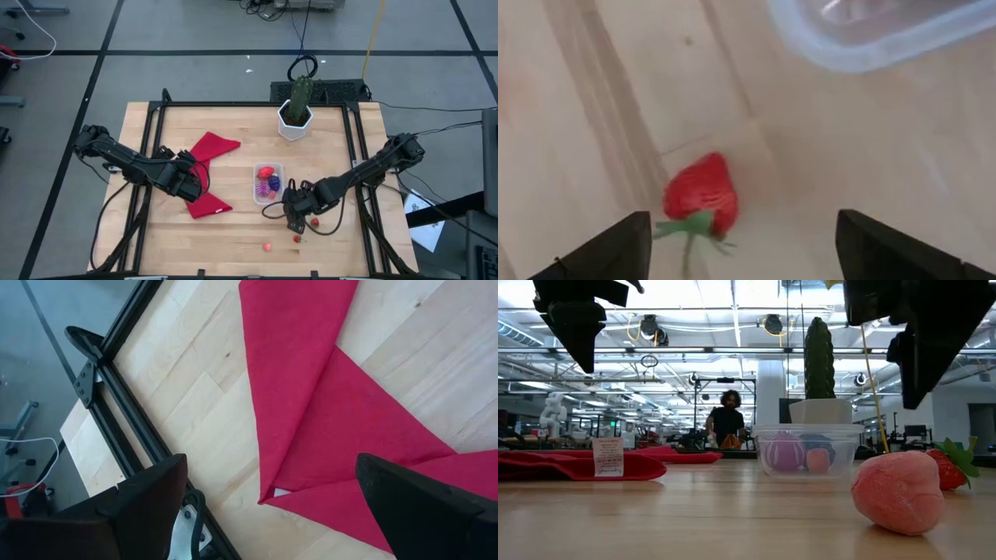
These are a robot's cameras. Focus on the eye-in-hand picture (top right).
What depth does the camera see the green stem @ <699, 224> at in cm?
Close to 15.4 cm.
please estimate depth for the spot at pixel <938, 143>
Give it in cm.
Around 17.8 cm.
Tell me the distance from the camera to the spot at pixel <978, 78>. Give it in cm.
It's about 17.6 cm away.
Estimate the true distance between the green stem @ <699, 224> and the spot at pixel <956, 51>. Give it in cm.
Close to 12.5 cm.
Depth estimate for the spot at pixel <956, 51>, please. Give it in cm.
Approximately 17.6 cm.
What's the camera depth reading for the spot at pixel <830, 12> in cm?
Close to 17.6 cm.
I'd like the distance from the camera to the spot at pixel <747, 182>. Give it in cm.
18.2 cm.
Please compute the straight-line distance between the spot at pixel <978, 78> and the spot at pixel <722, 34>. Give it in cm.
Best guess: 10.7 cm.
